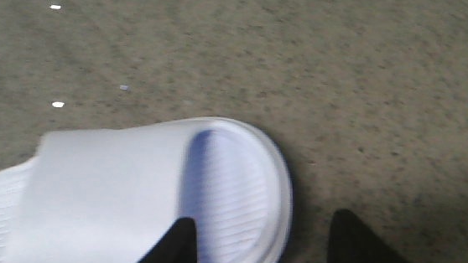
> Relative to the TCP, is the slipper at column 82, row 209 off to the right?
No.
> Determine if the end effector, advanced 5.9 inches along its pointing direction, would still be short of the slipper at column 82, row 209.
No.
